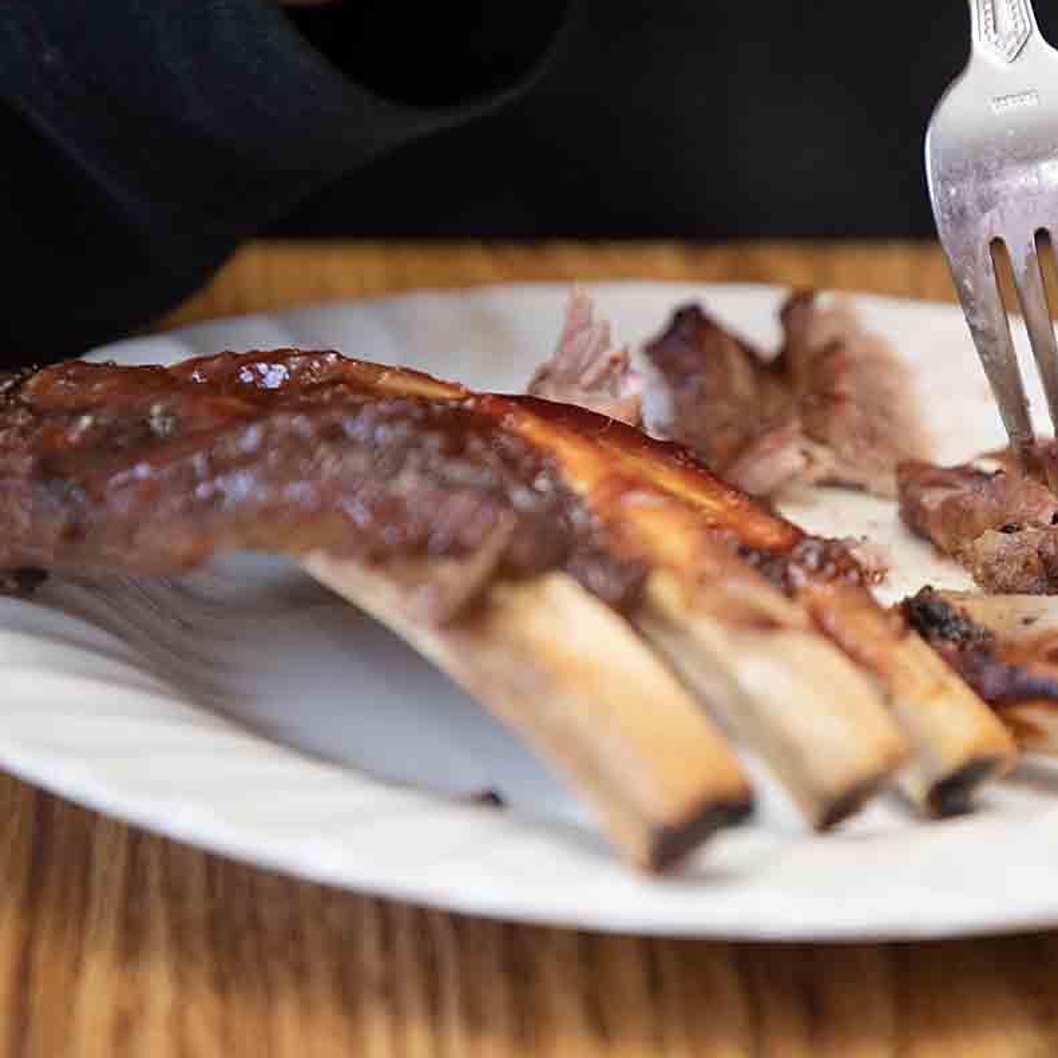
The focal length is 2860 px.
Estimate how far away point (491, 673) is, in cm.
29.1
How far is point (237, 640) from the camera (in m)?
0.35
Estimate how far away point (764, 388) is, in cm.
43.5
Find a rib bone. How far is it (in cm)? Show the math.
Position in the image: (571, 701)
Endpoints: (312, 553), (741, 819)
Apparent size = √((741 - 312)² + (819 - 553)²) = 505 px
True size ≈ 5.1 cm
Distance = focal length × true size / apparent size = 2860 × 5.1 / 505 = 28.9 cm
